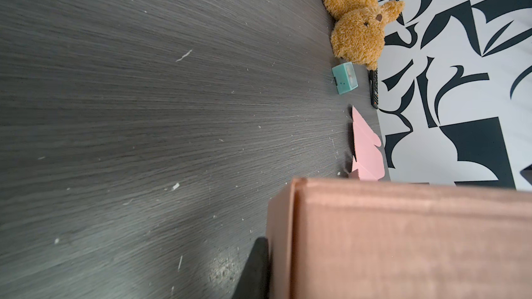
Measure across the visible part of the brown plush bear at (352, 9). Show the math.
Physical span ≈ 19.7 cm
Edge pixels: (326, 9), (402, 9)
Span in the image = 402 - 326 = 76 px
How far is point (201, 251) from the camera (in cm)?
18.8
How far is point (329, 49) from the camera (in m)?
0.492
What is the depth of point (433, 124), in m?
0.682
